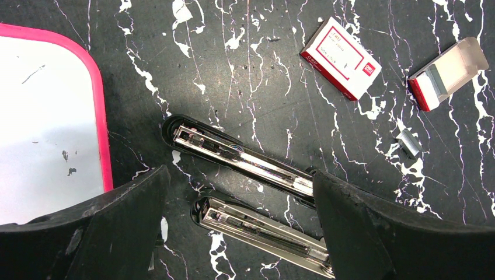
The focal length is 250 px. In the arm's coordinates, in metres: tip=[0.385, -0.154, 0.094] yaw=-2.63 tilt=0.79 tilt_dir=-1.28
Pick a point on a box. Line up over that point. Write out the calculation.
Box: pixel (339, 58)
Spot straight below the gripper: (224, 156)
Offset right in the picture ≈ 0.103 m
Offset up in the picture ≈ 0.084 m
Picture right, in the arm's axes = (cos(yaw), sin(yaw)) = (cos(-2.63), sin(-2.63)) = (-0.872, -0.490)
Picture up, in the arm's axes = (-sin(yaw), cos(yaw)) = (0.490, -0.872)
Move = offset right × picture right + offset up × picture up = 0.103 × (-0.872, -0.490) + 0.084 × (0.490, -0.872) = (-0.049, -0.124) m
New position = tip + move = (0.385, -0.154) + (-0.049, -0.124) = (0.336, -0.278) m
Distance to move = √((-0.049)² + (-0.124)²) = 0.133 m
Lined up before moving (within 0.02 m)? 0.133 ≥ 0.02, so no
